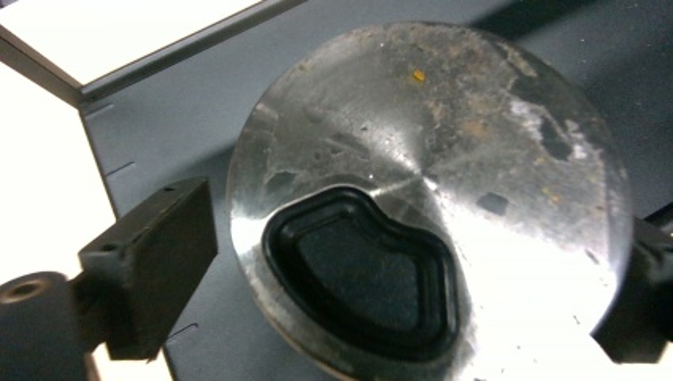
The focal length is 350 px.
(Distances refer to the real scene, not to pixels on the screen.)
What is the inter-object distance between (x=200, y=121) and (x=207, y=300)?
12.3 cm

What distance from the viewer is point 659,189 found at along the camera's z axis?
0.668ft

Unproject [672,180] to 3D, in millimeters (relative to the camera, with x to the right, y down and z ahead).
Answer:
(201, -6, 205)

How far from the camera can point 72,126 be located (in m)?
0.250

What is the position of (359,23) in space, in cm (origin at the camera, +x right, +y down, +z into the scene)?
(1.7, -12.8, 26.1)

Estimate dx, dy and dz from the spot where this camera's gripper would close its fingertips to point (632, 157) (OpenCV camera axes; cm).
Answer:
(17.3, -2.2, 10.0)

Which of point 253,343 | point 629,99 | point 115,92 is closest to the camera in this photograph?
point 253,343

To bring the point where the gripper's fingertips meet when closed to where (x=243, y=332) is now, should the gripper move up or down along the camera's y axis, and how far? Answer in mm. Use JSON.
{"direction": "down", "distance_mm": 80}

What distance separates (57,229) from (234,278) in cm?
12.2

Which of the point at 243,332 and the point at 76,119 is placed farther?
the point at 76,119

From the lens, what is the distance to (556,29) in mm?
245

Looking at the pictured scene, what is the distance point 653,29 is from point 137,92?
1.218ft

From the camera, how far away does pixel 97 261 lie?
6.5 cm

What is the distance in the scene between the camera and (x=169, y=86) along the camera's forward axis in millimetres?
255

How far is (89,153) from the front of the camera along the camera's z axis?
0.805ft

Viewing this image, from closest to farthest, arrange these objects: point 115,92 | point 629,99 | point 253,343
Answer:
point 253,343
point 629,99
point 115,92

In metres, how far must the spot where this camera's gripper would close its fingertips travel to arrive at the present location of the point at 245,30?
0.216

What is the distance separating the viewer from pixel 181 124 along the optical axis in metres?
0.244

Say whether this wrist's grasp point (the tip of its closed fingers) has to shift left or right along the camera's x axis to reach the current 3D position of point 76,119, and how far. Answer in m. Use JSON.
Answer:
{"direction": "left", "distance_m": 0.202}

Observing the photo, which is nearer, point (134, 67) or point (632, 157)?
point (632, 157)

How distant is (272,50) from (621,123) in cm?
24.3

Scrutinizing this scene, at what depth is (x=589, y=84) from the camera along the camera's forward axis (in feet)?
0.753

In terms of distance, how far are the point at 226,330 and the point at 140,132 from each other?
0.498 feet

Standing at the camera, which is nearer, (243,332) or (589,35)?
(243,332)

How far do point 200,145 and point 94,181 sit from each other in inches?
3.09

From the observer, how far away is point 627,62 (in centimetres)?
23.2

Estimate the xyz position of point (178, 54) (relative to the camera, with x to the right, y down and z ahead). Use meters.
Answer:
(-0.122, -0.105, 0.265)
